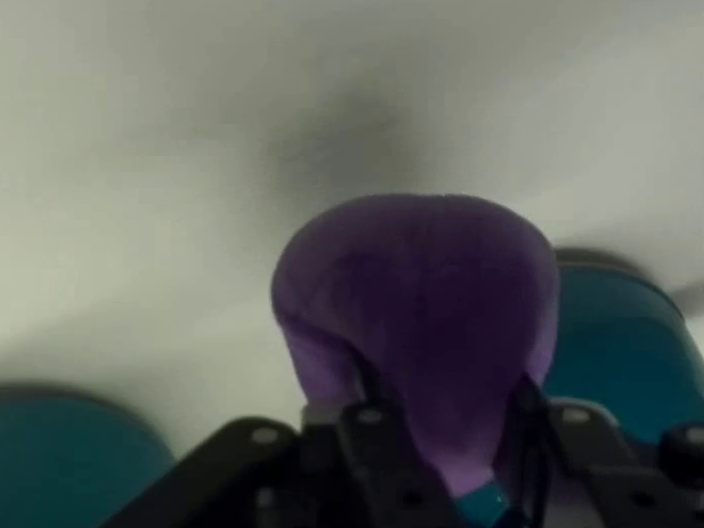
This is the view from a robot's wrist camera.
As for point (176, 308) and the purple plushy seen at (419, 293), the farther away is point (176, 308).
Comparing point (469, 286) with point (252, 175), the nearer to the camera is point (469, 286).
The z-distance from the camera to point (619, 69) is 230 mm.
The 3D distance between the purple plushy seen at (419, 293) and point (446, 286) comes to 6 mm.
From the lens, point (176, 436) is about 283 mm away.
